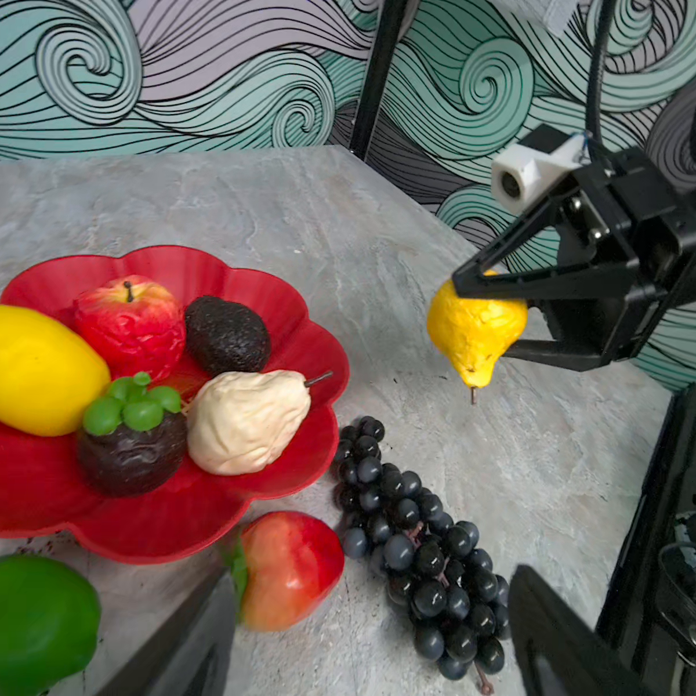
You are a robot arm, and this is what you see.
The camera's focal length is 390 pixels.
Which one, the red flower-shaped fruit bowl near (3,482) or the lime, is closer to the gripper's fingertips?
=> The lime.
The yellow pear doesn't move. Which way, right or left, does the lime need to travel in the image to reach it?
=> Right.
With the strawberry near (290,566) as the goal, is the required motion of the lime to the left or to the right in the image?
=> Right.
Direction in the image for moving the lime to the yellow pear? Answer up or down.
=> Up.
Compared to the strawberry near (290,566), is the yellow pear down or up on screen?
=> Up.
